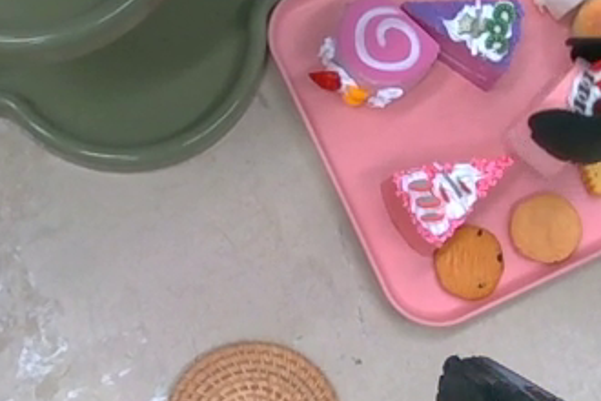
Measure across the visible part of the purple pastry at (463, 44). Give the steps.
Actual span ~ 4.2 cm
Endpoints: (463, 0), (463, 75)
Span in pixels = 75 - 0 = 75 px
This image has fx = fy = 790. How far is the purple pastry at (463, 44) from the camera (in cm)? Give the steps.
Distance = focal length * actual span / span in pixels = 790 * 4.2 / 75 = 44.2 cm
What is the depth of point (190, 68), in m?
0.468
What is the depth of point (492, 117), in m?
0.480
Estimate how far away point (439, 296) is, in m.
0.460
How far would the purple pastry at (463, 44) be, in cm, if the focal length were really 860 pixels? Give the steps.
Distance = focal length * actual span / span in pixels = 860 * 4.2 / 75 = 48.2 cm
